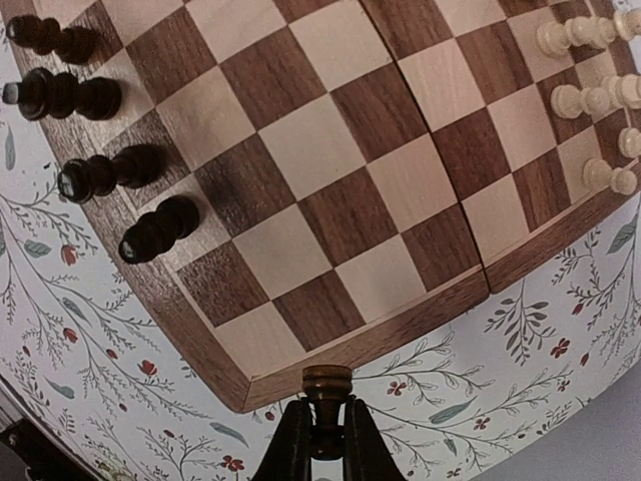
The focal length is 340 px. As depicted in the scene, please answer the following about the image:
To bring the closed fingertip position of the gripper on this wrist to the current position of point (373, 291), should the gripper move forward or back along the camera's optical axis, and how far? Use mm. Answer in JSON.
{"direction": "forward", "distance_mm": 47}

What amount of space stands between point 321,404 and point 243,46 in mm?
122

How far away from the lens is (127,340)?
0.561 feet

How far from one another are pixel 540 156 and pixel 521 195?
0.020 meters

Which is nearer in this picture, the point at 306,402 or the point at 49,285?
the point at 306,402

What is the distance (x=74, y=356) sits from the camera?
17.3 cm

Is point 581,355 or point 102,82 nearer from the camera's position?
point 102,82

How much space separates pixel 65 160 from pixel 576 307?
302 mm

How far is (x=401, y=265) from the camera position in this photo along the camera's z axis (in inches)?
5.43

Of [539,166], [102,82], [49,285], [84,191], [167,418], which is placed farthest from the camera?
[167,418]

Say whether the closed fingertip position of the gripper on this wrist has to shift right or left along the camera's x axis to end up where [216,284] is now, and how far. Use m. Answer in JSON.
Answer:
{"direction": "left", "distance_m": 0.045}

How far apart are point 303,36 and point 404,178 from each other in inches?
2.60

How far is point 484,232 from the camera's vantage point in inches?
5.35

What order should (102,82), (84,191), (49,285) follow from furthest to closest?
(49,285), (102,82), (84,191)

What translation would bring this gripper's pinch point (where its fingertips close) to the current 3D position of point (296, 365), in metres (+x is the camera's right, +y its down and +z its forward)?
(-0.013, 0.006, 0.057)

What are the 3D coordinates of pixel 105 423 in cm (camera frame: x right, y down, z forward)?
(-15.9, 13.6, 19.1)

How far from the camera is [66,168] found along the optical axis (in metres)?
0.076

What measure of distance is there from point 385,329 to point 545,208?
0.306 ft

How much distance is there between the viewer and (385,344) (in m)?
0.149

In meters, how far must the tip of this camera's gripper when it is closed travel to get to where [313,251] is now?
0.063

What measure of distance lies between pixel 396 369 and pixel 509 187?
117 mm

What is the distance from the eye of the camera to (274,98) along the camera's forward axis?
4.60 inches

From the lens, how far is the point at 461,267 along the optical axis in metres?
0.140

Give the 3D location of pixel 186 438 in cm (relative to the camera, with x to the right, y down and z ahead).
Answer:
(-9.3, 13.8, 19.6)

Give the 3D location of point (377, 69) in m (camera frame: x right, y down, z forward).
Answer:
(0.020, -0.062, 0.115)

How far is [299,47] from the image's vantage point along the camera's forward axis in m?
0.112

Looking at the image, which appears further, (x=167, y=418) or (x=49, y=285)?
(x=167, y=418)
